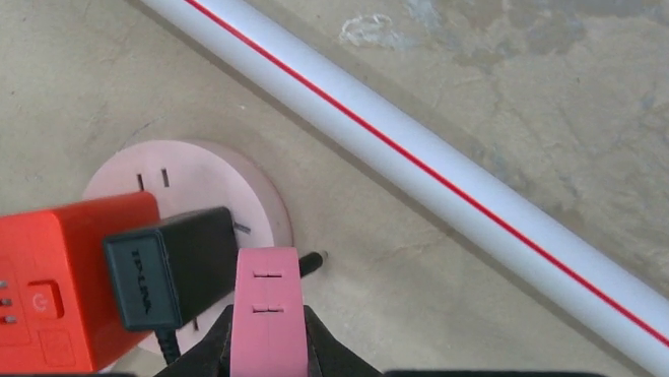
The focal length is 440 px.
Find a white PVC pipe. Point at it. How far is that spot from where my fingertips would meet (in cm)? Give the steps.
Where the fingertips would meet: at (270, 307), depth ≈ 14.8 cm
White PVC pipe: at (574, 274), depth ≈ 15.9 cm
Forward = object depth − fingertip depth = 15.9 − 14.8 = 1.1 cm
Right of the fingertips ≈ 11.0 cm
Down from the fingertips ≈ -1.0 cm
Distance = √(forward² + right² + down²) = √(1.1² + 11.0² + (-1.0)²) = 11.1 cm
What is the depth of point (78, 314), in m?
0.14
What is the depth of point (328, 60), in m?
0.18
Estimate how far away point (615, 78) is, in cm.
16.7
